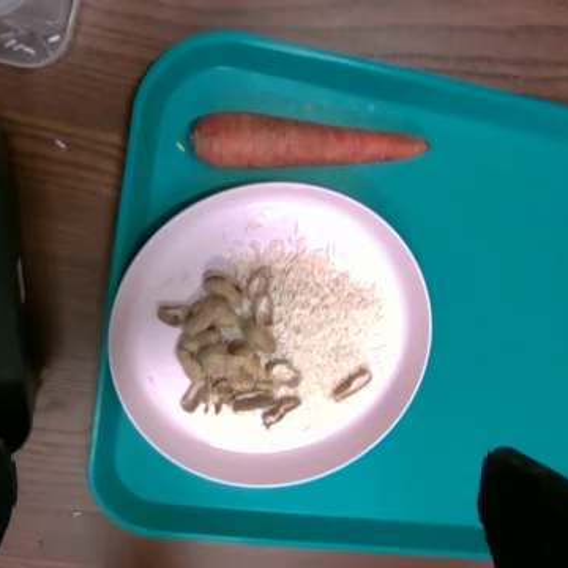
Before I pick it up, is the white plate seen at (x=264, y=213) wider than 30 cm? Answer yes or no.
no
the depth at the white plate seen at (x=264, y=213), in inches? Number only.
11.2
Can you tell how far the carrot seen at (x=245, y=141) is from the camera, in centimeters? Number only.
25.5
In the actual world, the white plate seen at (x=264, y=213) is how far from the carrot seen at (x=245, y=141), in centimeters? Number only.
4.4
